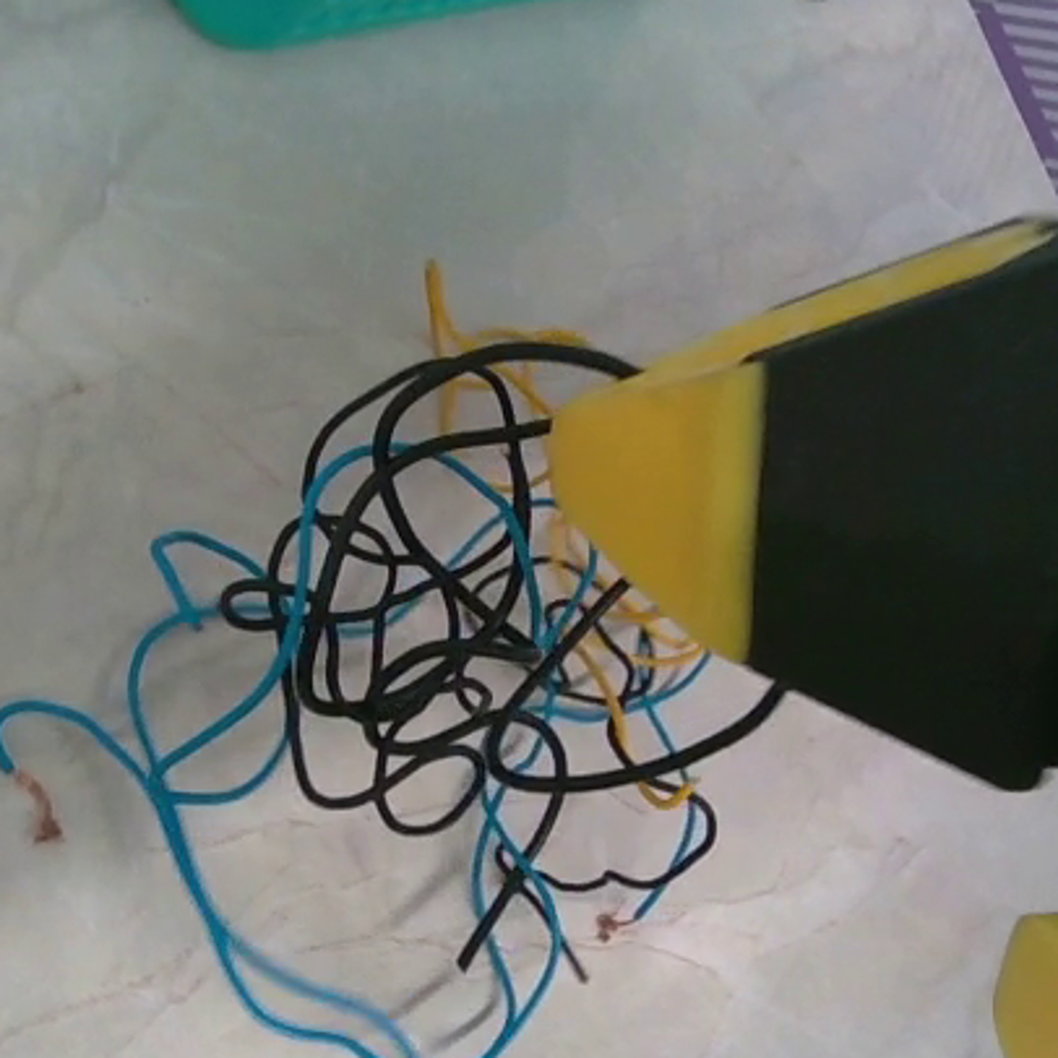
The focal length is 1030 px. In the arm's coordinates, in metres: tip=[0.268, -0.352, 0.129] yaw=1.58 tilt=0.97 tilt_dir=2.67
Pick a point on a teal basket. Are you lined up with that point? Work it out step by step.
Teal basket: at (246, 1)
Spot straight below the gripper: (133, 974)
Gap right in the picture ≈ -0.007 m, ignoring height (the point only appears right of the landing spot because of the viewpoint)
Gap up in the picture ≈ 0.194 m
Picture right, in the arm's axes = (cos(yaw), sin(yaw)) = (cos(1.58), sin(1.58)) = (-0.009, 1.000)
Picture up, in the arm's axes = (-sin(yaw), cos(yaw)) = (-1.000, -0.009)
Move = gap right × picture right + gap up × picture up = -0.007 × (-0.009, 1.000) + 0.194 × (-1.000, -0.009) = (-0.194, -0.009) m
Goal = tip + move = (0.268, -0.352) + (-0.194, -0.009) = (0.074, -0.361) m
Distance to move = √((-0.194)² + (-0.009)²) = 0.194 m
Lined up (within 0.02 m)? 0.194 ≥ 0.02, so no
